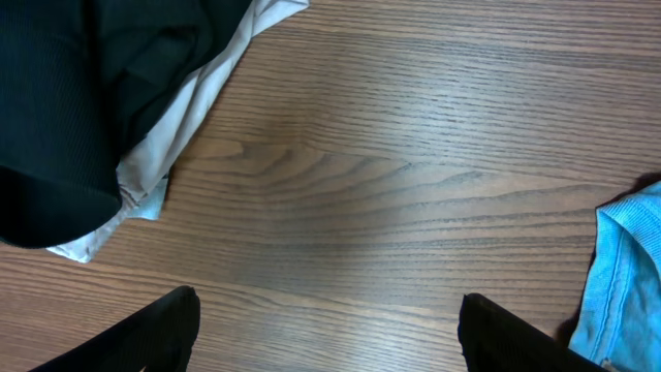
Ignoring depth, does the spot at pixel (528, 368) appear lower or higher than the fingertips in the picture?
lower
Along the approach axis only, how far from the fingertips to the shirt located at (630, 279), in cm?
13
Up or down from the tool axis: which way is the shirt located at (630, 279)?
down
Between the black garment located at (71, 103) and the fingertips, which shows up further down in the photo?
the fingertips
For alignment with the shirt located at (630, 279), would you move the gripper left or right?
right
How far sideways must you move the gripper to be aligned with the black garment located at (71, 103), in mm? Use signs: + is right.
-110
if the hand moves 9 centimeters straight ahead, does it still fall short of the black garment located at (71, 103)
no
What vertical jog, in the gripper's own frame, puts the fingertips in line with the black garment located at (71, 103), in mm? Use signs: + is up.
42
